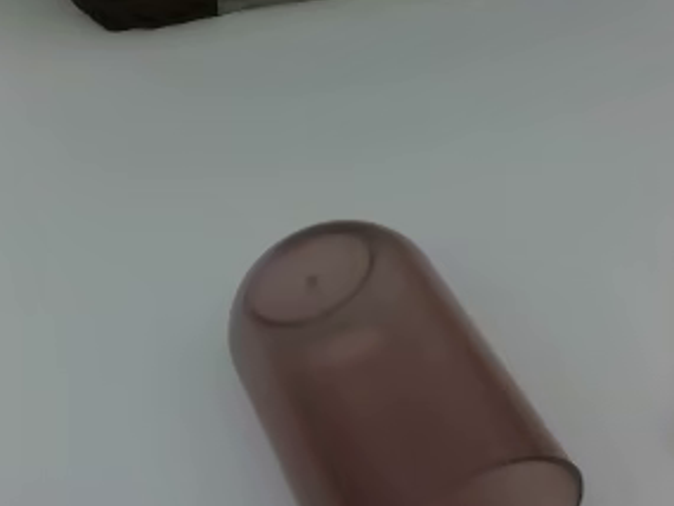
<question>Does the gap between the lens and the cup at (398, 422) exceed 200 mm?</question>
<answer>yes</answer>
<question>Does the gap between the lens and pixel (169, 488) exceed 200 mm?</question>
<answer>yes</answer>
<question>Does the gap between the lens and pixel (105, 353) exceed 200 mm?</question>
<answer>yes</answer>
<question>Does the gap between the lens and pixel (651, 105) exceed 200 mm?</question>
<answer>yes</answer>
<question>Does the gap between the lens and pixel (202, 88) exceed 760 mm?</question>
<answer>no</answer>
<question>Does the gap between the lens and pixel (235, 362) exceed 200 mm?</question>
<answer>yes</answer>
